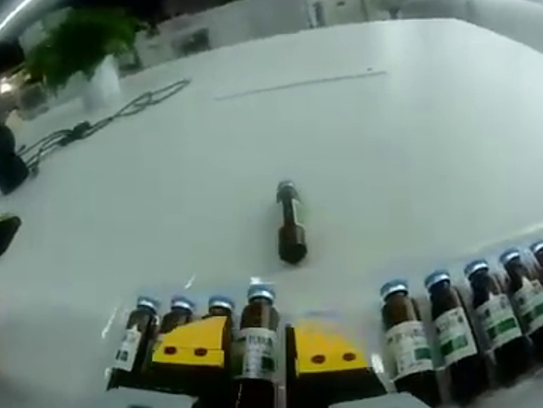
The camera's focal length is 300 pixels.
At what distance from the camera does the spot at (191, 9) appear? Tell me briefly.
I'd say 429.9 cm.
What is the depth separation between the spot at (371, 268) and the spot at (426, 188), the farther of the two? Tell me briefly.
The spot at (426, 188) is 4.0 cm farther back.
Give me the direct distance from the brown medicine bottle at (255, 349) to the plant at (78, 48). Tell me briefly.
That's roughly 87.5 cm.
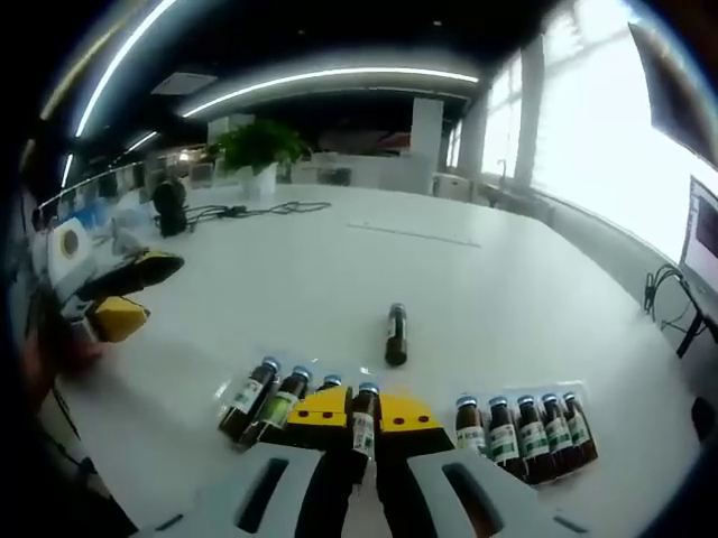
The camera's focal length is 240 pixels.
At what distance from the camera does the spot at (467, 91) appear? Tell me briefly.
I'd say 355.1 cm.
What is the depth separation between the loose bottle at (395, 333) and the spot at (463, 141), the farther of the two? Tell me briefly.
The spot at (463, 141) is 431.4 cm farther back.
Give me the direct distance from the loose bottle at (395, 333) to the bench at (337, 280). Tell me briefly.
That's roughly 13.2 cm.
